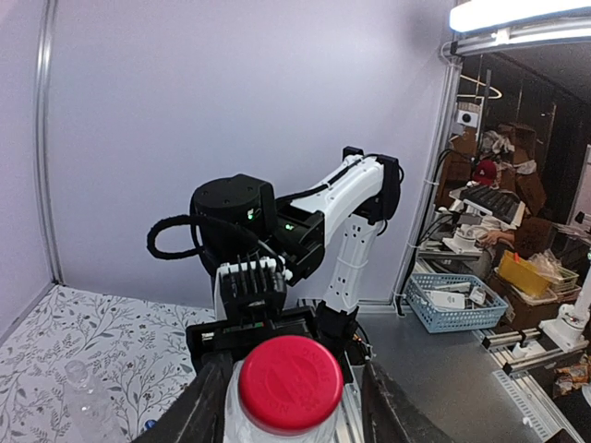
Of the two, pixel [108, 28] and pixel [442, 347], which one is farther back?
Pixel [442, 347]
Of the two, pixel [151, 405] and pixel [117, 41], which one is farther back?
Pixel [117, 41]
Of the two, pixel [484, 298] and pixel [382, 401], which one is farther back?
Pixel [484, 298]
